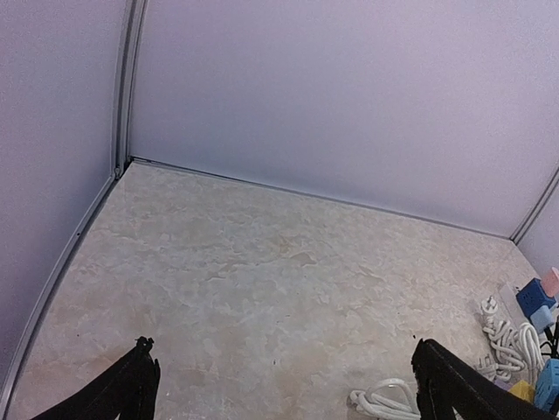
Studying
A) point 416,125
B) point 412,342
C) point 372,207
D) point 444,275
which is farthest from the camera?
point 372,207

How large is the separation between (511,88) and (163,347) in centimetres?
85.8

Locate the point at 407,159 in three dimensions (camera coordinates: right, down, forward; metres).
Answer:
(0.289, -0.116, 0.657)

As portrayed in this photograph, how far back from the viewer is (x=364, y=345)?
37.3cm

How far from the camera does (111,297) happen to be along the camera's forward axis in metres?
0.322

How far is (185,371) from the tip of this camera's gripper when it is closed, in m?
0.243

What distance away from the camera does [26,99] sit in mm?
230

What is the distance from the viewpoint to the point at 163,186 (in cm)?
52.8

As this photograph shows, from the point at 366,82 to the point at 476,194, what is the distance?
46.4 cm

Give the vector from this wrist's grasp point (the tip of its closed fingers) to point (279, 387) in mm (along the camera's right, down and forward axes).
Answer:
(-3, 140, 204)

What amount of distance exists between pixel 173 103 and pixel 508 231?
1.054 m

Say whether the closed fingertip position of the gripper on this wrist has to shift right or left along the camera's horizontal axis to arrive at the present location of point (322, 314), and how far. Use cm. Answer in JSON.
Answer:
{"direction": "right", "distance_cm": 5.6}

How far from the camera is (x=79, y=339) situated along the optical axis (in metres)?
0.265

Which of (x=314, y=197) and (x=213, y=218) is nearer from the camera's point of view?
(x=213, y=218)

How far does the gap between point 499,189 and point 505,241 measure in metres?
0.185

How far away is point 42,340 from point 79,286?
87mm

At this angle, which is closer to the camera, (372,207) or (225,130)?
(225,130)

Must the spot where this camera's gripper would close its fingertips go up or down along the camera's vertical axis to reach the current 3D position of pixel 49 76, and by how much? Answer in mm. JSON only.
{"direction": "up", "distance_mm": 204}

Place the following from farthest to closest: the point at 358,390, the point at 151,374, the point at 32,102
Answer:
1. the point at 358,390
2. the point at 32,102
3. the point at 151,374

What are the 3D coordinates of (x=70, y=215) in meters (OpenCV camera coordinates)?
(-0.325, 0.008, 0.402)

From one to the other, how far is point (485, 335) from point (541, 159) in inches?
24.22

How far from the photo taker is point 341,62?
0.525 metres

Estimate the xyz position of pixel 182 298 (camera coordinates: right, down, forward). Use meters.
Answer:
(-0.121, 0.108, 0.357)

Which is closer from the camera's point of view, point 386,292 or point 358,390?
point 358,390

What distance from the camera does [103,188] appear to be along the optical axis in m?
0.528

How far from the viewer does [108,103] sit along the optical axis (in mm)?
471

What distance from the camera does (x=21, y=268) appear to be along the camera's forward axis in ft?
0.884
